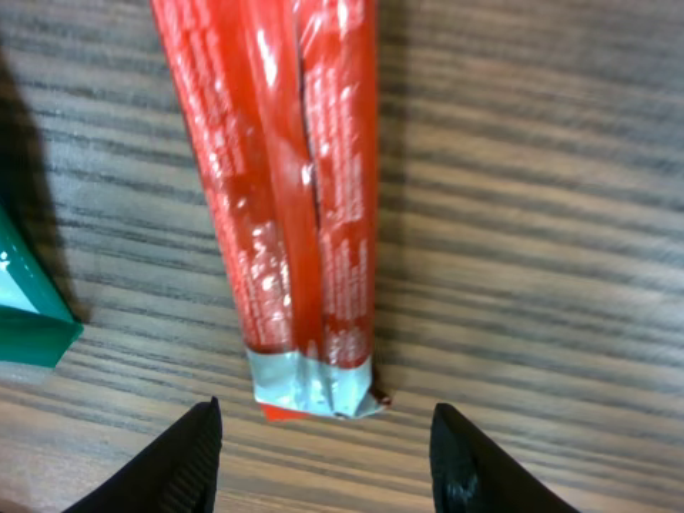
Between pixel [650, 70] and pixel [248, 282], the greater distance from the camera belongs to pixel [248, 282].
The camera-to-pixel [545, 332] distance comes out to 10cm.
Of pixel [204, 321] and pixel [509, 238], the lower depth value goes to pixel [509, 238].
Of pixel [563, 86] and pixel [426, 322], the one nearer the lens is pixel [563, 86].
